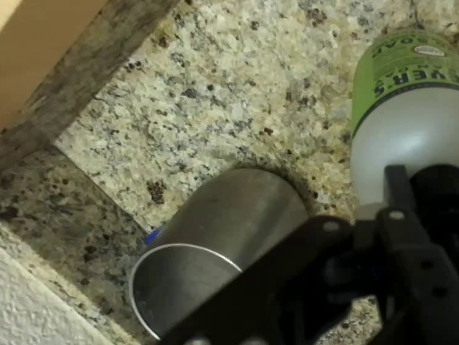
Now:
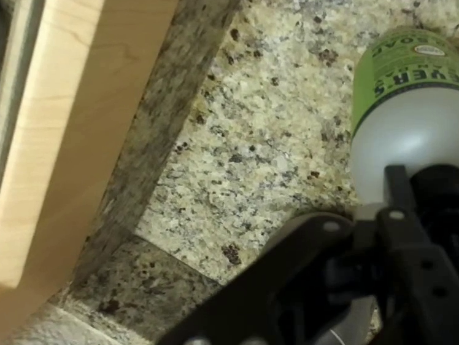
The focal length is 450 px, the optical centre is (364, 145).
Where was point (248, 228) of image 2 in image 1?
[181, 169]
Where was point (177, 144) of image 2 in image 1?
[129, 61]
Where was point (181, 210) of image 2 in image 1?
[114, 132]
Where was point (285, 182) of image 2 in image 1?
[234, 132]
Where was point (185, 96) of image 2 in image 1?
[154, 12]
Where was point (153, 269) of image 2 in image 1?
[64, 186]
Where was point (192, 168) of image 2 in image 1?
[139, 90]
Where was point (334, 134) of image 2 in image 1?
[299, 96]
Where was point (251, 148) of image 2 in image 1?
[210, 87]
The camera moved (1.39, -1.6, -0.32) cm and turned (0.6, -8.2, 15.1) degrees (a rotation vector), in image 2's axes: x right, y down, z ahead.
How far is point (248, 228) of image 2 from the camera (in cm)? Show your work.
Same point in image 1: (181, 169)
Lens distortion: small
With the camera's turn undone = (181, 169) rotated by (-0.6, 8.2, -15.1) degrees = (264, 209)
Disparity in y = 209 - 228 = -19 px
Pixels from centre = 209 - 145 = 64 px
Depth = (focal length * move down - pixels from centre * move ahead) / disparity = (450 * (-1.6) - 64 * (-0.32)) / (-19) = (-720 - (-20.48)) / (-19) = -699.52 / (-19) = 36.8 cm
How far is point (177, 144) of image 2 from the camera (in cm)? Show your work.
Same point in image 1: (129, 61)
Lens distortion: small
With the camera's turn undone = (129, 61) rotated by (-0.6, 8.2, -15.1) degrees = (193, 123)
Disparity in y = 123 - 144 = -21 px
Pixels from centre = 123 - 145 = -22 px
Depth = (focal length * move down - pixels from centre * move ahead) / disparity = (450 * (-1.6) - (-22) * (-0.32)) / (-21) = (-720 - 7.04) / (-21) = -727.04 / (-21) = 34.6 cm
